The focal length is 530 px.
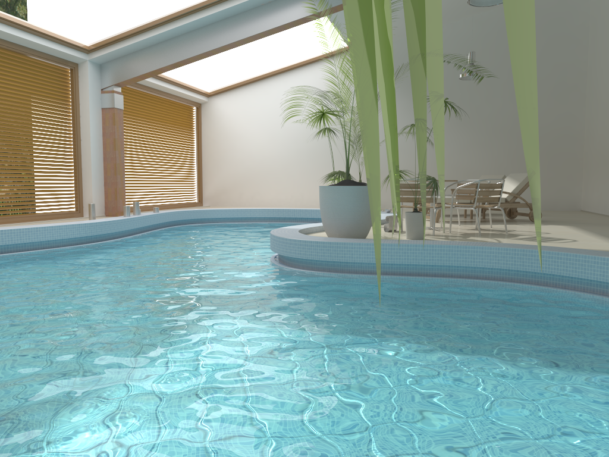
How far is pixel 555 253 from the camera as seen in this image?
15.2 ft

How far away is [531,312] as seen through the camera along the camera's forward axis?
380 cm

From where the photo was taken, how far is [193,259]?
6465 millimetres

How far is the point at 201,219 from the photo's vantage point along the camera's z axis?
1224 cm

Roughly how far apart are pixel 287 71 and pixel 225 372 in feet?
43.0

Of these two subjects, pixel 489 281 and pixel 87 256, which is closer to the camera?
pixel 489 281

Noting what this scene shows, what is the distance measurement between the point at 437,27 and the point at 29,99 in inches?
426

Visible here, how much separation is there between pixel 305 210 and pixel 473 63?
4844 mm

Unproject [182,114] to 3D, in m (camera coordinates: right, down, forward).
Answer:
(-3.46, -3.22, 14.93)

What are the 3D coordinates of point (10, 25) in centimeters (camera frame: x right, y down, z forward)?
(-469, -323, 841)

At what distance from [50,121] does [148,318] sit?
7.85 meters

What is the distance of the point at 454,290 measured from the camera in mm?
4616

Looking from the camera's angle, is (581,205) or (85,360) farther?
(581,205)

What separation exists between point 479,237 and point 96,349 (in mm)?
4951

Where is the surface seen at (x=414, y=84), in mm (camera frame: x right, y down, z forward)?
(44, -58, 214)

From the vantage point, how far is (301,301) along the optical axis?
4151 mm

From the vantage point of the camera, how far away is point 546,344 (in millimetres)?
3047

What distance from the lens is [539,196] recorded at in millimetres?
219

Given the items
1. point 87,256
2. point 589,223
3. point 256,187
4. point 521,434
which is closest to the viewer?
point 521,434

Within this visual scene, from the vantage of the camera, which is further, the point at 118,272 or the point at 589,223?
the point at 589,223

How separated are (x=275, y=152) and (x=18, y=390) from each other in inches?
509

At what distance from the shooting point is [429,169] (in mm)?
13904

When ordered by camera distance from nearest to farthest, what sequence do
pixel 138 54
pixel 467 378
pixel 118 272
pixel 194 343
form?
pixel 467 378 < pixel 194 343 < pixel 118 272 < pixel 138 54
